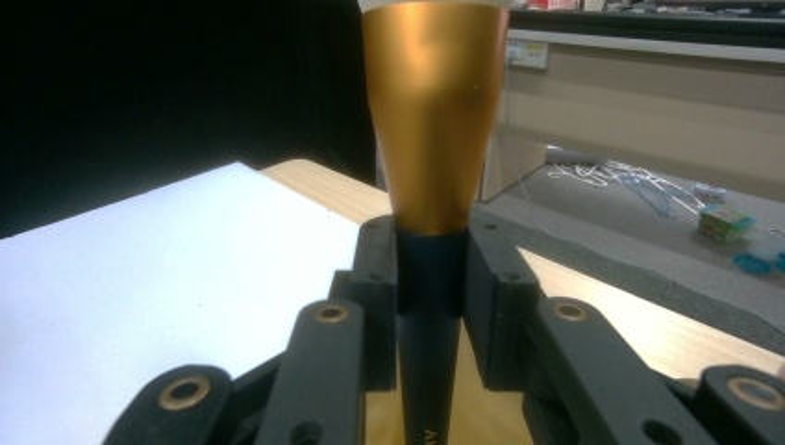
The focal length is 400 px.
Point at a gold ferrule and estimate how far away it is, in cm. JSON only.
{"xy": [434, 41], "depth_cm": 7.1}
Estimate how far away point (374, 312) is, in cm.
7.5
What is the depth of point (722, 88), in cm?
110.6
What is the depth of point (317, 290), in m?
0.32
